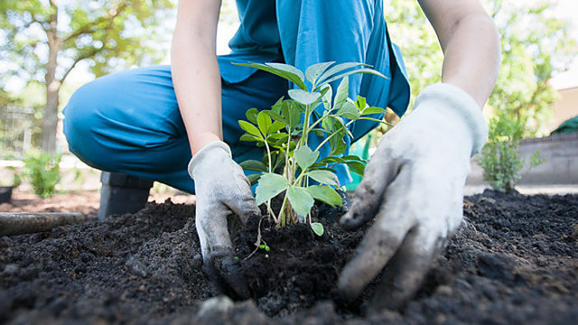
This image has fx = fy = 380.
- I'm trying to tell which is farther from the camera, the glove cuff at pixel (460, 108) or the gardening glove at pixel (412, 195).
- It's the glove cuff.
